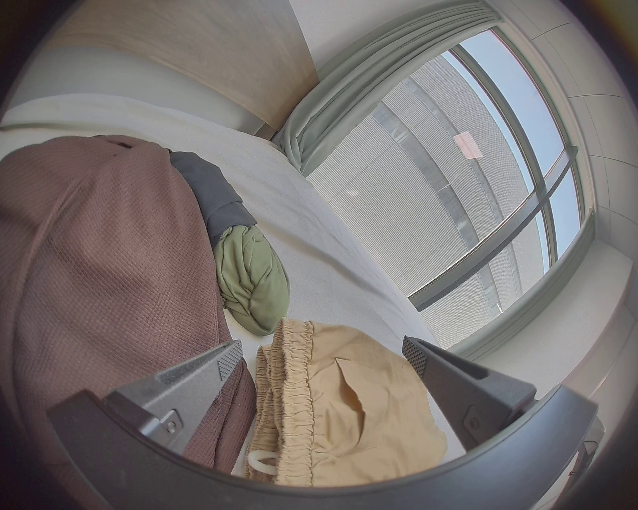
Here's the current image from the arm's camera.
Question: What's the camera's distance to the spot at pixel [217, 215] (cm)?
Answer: ~16.3 cm

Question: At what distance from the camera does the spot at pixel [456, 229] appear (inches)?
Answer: ~42.9 in

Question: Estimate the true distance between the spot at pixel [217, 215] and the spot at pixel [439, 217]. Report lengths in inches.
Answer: ~53.8 in

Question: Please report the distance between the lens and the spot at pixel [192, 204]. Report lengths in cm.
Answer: ~13.8 cm

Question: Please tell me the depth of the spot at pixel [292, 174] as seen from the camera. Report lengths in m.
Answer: ~0.793 m

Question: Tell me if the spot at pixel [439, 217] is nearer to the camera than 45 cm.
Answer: nope

